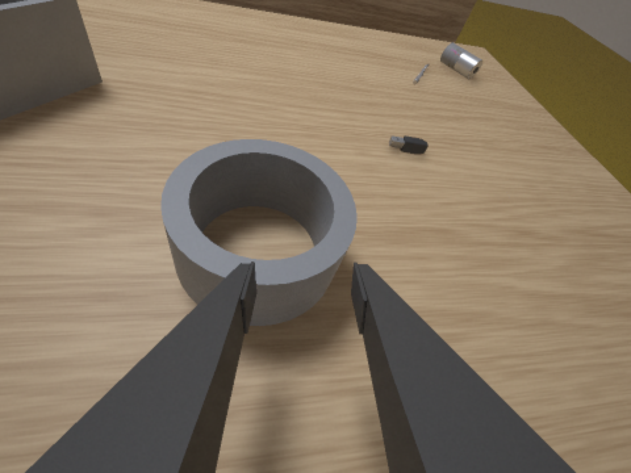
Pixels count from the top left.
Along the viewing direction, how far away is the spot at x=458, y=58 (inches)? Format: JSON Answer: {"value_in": 17.2}
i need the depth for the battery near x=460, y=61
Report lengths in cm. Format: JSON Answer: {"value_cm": 43.6}
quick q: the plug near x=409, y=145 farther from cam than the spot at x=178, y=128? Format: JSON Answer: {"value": true}
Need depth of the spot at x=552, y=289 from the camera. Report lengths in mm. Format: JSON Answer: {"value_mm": 239}
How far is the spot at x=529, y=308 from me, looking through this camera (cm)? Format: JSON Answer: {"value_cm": 22.4}
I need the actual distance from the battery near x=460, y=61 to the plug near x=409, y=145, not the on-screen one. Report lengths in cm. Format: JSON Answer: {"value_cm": 23.2}
